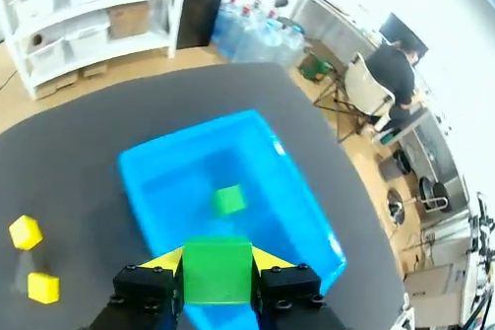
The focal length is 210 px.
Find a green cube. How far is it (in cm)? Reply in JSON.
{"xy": [228, 198], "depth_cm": 23.5}
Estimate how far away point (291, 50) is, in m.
1.23
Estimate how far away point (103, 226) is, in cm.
21.5
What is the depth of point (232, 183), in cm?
27.7
